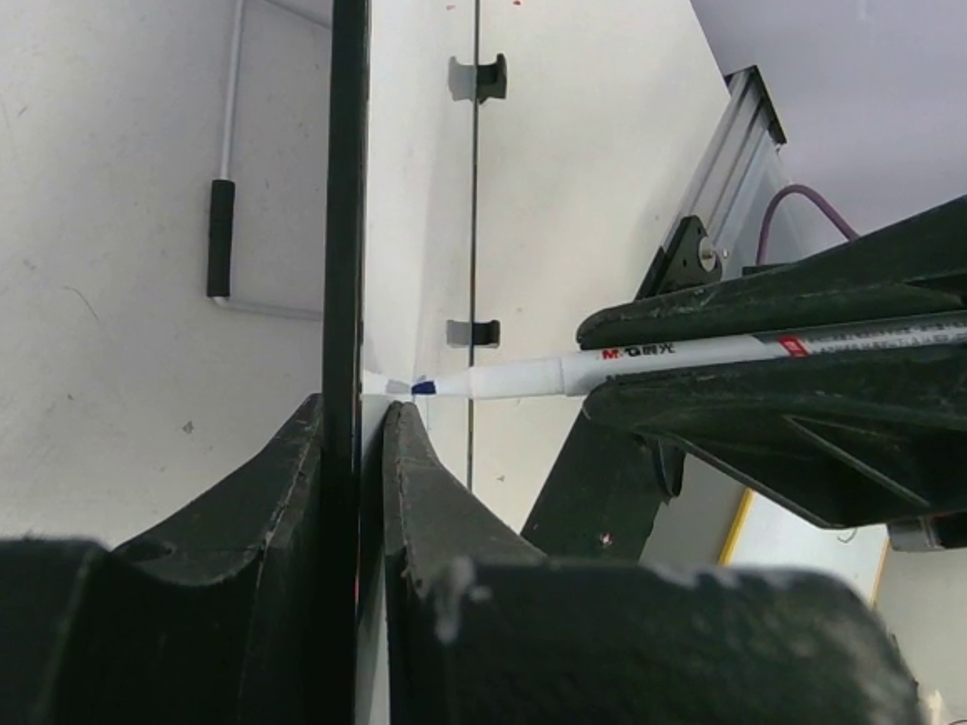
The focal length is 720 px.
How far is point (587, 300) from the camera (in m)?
0.512
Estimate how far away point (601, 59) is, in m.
0.534
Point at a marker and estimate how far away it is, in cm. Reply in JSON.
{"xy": [571, 374], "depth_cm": 16.0}
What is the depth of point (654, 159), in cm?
58.1
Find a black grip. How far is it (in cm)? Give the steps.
Position in the image: (222, 187)
Edges: (218, 296), (223, 179)
Apparent size = √((223 − 218)² + (296 − 179)²) = 117 px
Physical size ≈ 5.3 cm
Distance from the camera = focal length × physical size / apparent size = 720 × 5.3 / 117 = 32.6 cm
